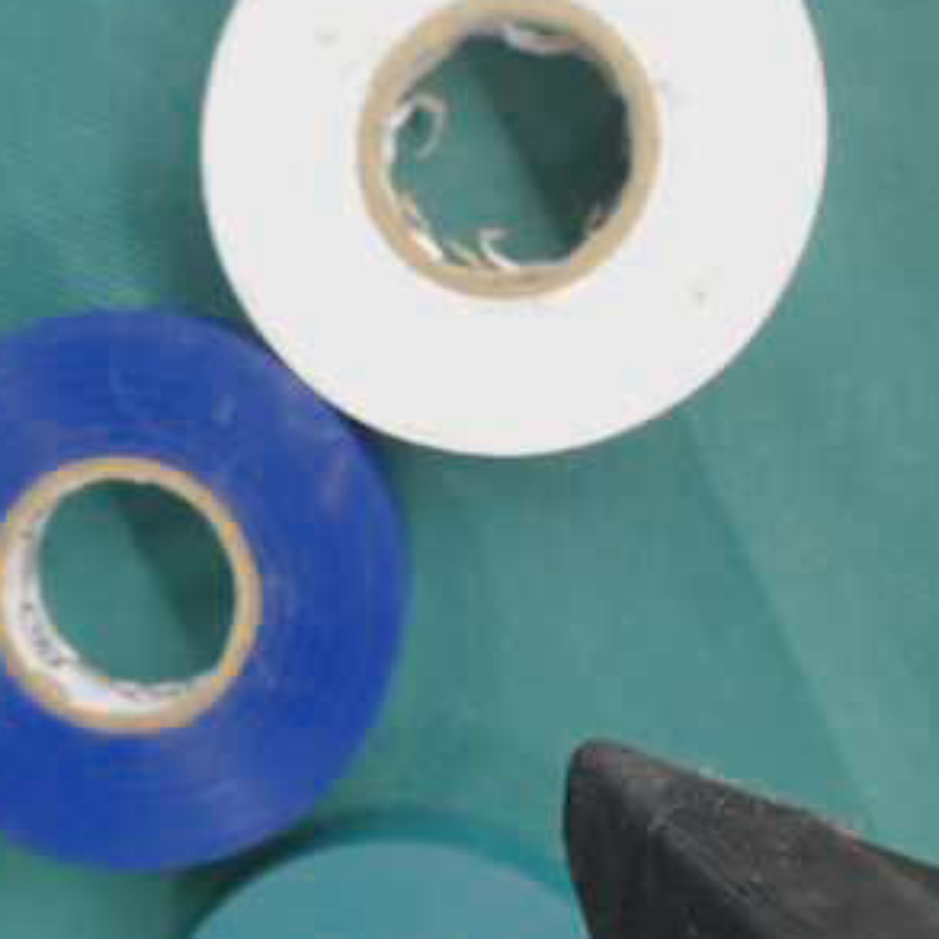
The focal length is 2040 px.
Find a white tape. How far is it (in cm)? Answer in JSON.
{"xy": [472, 357], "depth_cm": 25.7}
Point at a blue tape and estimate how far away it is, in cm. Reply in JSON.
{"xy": [165, 389], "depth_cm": 26.4}
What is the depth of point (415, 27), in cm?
25.2
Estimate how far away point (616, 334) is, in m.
0.253
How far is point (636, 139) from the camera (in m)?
0.250
